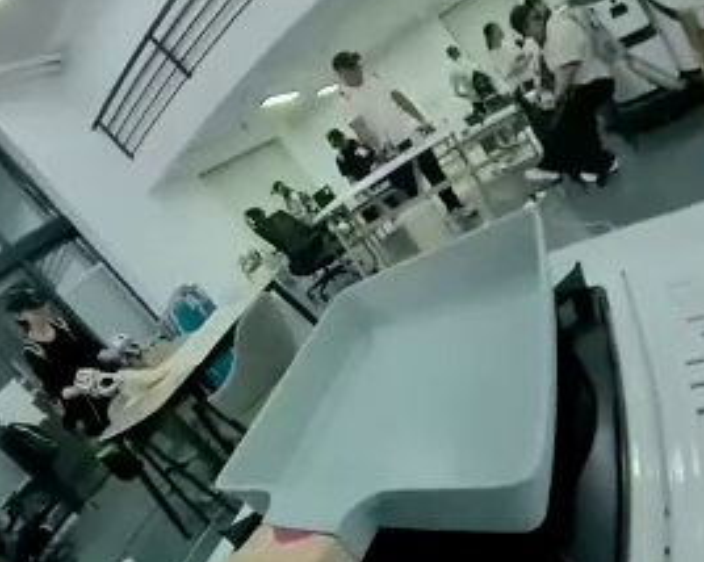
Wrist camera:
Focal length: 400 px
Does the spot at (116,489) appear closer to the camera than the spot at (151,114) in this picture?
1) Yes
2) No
1)
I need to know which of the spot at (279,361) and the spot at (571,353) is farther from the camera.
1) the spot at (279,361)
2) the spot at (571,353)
1)
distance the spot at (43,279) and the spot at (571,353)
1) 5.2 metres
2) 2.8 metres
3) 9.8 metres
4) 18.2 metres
1)
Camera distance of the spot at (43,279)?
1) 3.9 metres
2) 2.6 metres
1)
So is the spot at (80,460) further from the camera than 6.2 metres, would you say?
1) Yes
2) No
2)
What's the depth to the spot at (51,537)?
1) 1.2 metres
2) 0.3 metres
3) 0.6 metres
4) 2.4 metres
4)
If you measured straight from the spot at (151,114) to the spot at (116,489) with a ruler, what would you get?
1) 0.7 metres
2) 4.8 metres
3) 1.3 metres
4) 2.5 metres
2)
